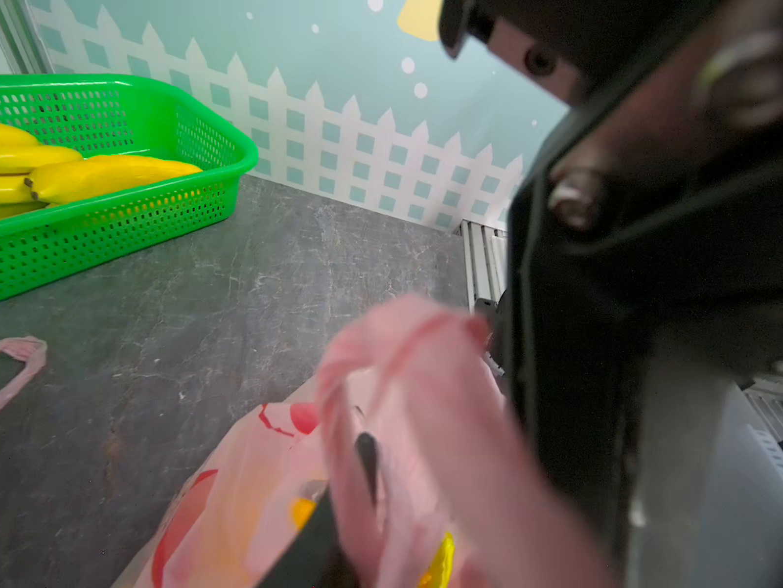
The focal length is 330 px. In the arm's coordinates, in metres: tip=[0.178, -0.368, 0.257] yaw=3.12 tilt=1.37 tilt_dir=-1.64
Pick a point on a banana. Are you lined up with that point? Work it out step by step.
Banana: at (60, 182)
Going straight down, the gripper lands: below the image
Gap right in the image ≈ -0.339 m
Gap up in the image ≈ 0.260 m
Image right, in the arm's axes = (cos(yaw), sin(yaw)) = (cos(3.12), sin(3.12)) = (-1.000, 0.022)
Image up, in the arm's axes = (-sin(yaw), cos(yaw)) = (-0.022, -1.000)
Move = gap right × image right + gap up × image up = -0.339 × (-1.000, 0.022) + 0.260 × (-0.022, -1.000) = (0.333, -0.267) m
Goal = tip + move = (0.178, -0.368) + (0.333, -0.267) = (0.511, -0.635) m
Distance to move = √(0.333² + (-0.267)²) = 0.427 m
Lined up (within 0.02 m)? 0.427 ≥ 0.02, so no
